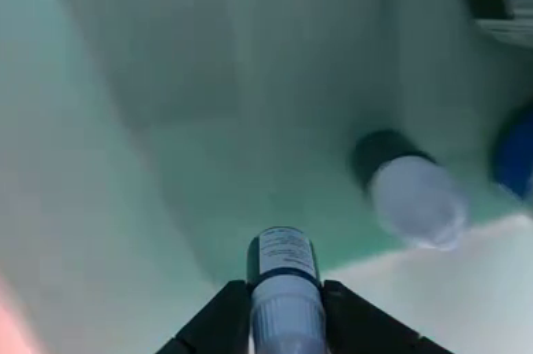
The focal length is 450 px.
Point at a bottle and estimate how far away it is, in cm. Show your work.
Position in the image: (416, 195)
Edges: (354, 146), (460, 239)
Apparent size = sqrt((460 - 354)**2 + (239 - 146)**2) = 141 px
Actual size ~ 3.8 cm
Depth = focal length * actual size / apparent size = 450 * 3.8 / 141 = 12.1 cm
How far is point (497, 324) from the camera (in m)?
0.152
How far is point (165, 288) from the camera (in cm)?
15.1
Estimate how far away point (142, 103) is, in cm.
12.4
